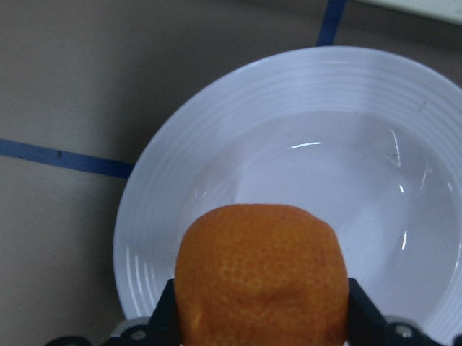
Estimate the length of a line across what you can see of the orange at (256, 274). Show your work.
Actual size ≈ 6.9 cm
Endpoints: (175, 274), (346, 274)
Apparent size = 346 − 175 = 171 px
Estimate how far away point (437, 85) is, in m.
0.164
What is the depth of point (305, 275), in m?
0.123
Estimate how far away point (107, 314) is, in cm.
22.3
